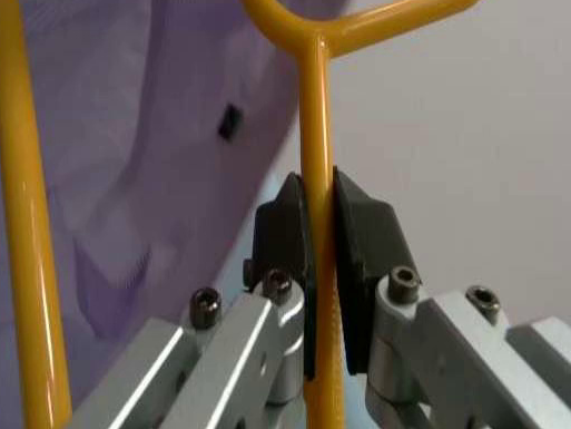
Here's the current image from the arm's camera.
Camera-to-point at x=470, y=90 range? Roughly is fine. 621 millimetres, roughly.
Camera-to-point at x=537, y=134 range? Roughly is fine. 625 millimetres, roughly.
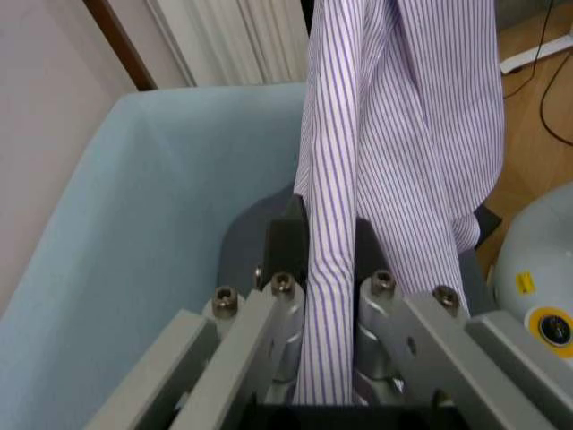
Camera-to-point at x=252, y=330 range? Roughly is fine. 74 millimetres, roughly.
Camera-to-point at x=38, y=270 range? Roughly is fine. 453 millimetres, roughly.
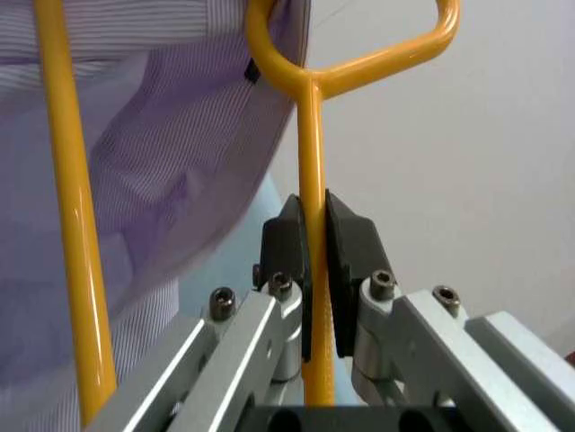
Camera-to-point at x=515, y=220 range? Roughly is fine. 597 millimetres, roughly.
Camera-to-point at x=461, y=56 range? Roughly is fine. 590 millimetres, roughly.
